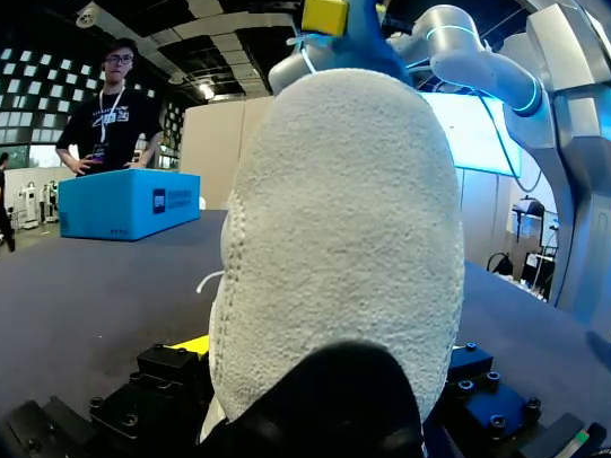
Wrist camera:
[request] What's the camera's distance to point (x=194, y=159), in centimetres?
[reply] 243.7
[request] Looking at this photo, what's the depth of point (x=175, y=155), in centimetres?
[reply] 527.4
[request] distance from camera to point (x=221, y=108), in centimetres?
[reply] 232.2
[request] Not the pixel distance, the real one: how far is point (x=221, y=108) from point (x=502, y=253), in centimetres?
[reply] 356.0
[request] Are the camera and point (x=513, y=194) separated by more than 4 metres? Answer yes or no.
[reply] no
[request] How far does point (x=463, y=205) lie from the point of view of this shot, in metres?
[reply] 2.073
